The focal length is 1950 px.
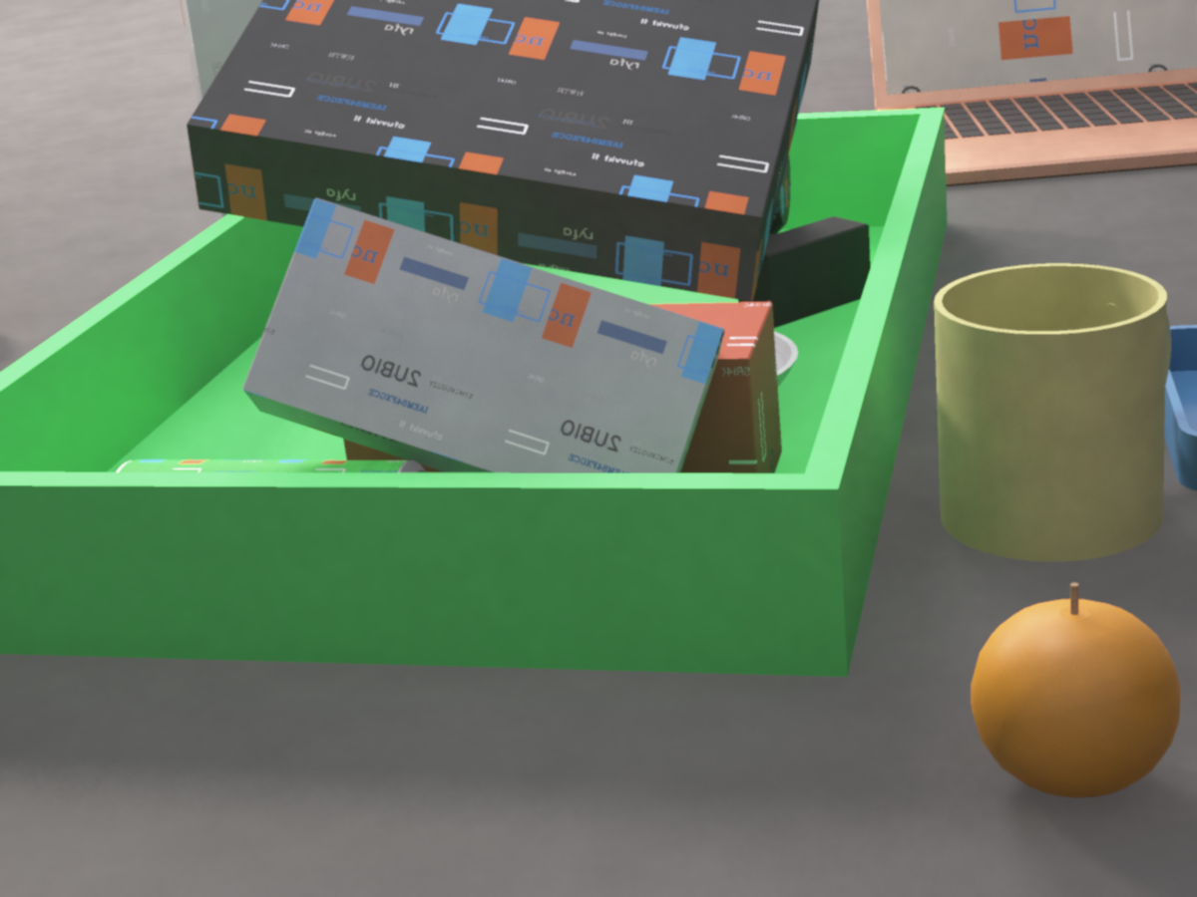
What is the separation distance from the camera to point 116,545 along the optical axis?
2.504 feet

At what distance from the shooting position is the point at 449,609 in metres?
0.740

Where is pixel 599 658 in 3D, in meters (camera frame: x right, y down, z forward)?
(0.001, 0.079, 0.734)

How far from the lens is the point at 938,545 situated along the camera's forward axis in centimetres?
81.0

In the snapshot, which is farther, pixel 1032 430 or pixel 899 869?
pixel 1032 430

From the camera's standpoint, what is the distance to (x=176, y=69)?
2061mm

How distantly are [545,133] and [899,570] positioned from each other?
1.060ft

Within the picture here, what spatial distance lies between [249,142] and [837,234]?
329 millimetres

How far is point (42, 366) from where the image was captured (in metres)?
0.909

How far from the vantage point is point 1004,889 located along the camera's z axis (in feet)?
1.917

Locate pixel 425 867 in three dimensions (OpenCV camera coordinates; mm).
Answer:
(-55, 134, 624)

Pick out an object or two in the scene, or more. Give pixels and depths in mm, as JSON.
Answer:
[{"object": "box", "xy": [475, 357], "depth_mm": 785}, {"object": "block", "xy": [814, 268], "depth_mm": 1085}]

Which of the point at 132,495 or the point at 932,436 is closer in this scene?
the point at 132,495

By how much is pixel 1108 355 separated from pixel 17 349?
2.291ft

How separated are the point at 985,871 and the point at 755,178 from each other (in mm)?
458

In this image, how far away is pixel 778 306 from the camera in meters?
1.076

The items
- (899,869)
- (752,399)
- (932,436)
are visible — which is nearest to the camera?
(899,869)

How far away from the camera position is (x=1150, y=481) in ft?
2.585
